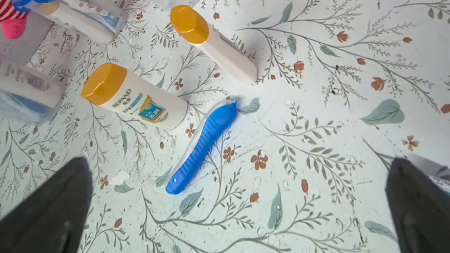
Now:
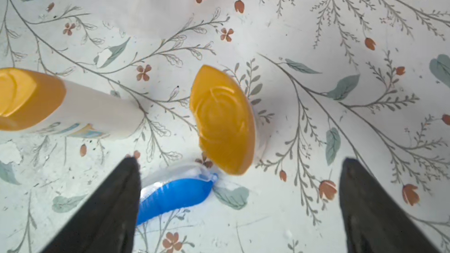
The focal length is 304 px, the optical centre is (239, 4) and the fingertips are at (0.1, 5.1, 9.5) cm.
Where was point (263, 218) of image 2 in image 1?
[271, 105]
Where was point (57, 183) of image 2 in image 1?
[154, 172]
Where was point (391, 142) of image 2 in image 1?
[322, 20]
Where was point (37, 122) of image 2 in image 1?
[116, 91]
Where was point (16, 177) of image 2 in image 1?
[130, 186]
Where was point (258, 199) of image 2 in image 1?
[264, 98]
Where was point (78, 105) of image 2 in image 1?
[136, 80]
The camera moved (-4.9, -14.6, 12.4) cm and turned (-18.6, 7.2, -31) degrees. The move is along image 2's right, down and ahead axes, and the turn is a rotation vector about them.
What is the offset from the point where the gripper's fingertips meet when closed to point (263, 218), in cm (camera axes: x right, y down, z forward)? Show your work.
In image 1: (271, 105)
Lens distortion: small
With the camera's turn undone = (271, 105) rotated by (18.6, -7.2, 31) degrees = (205, -1)
Shift in y = -1 − 218 = -219 px
Pixels from centre = -1 − 4 = -5 px
Depth = (focal length × move down − pixels from centre × move ahead) ÷ shift = (304 × (-14.6) − (-5) × 12.4) ÷ (-219) = (-4438.4 − (-62)) ÷ (-219) = -4376.4 ÷ (-219) = 20.0 cm
Right of the camera ≈ 1.6 cm
Down from the camera ≈ 13.2 cm
From the fingertips = (right, down, depth) − fingertips = (1.6, 13.2, 20.0) − (0.1, 5.1, 9.5) = (1.5, 8.1, 10.5) cm
Between the fingers? no
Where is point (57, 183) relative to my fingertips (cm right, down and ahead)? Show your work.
In image 1: (154, 172)
Lens distortion: small
With the camera's turn undone = (154, 172) rotated by (18.6, -7.2, 31) degrees = (74, -3)
Shift in y = -3 − 183 = -186 px
Pixels from centre = -3 − 4 = -7 px
Depth = (focal length × move down − pixels from centre × move ahead) ÷ shift = (304 × (-14.6) − (-7) × 12.4) ÷ (-186) = (-4438.4 − (-86.8)) ÷ (-186) = -4351.6 ÷ (-186) = 23.4 cm
Right of the camera ≈ -14.1 cm
Down from the camera ≈ 12.9 cm
From the fingertips = (right, down, depth) − fingertips = (-14.1, 12.9, 23.4) − (0.1, 5.1, 9.5) = (-14.2, 7.8, 13.9) cm
Between the fingers? no
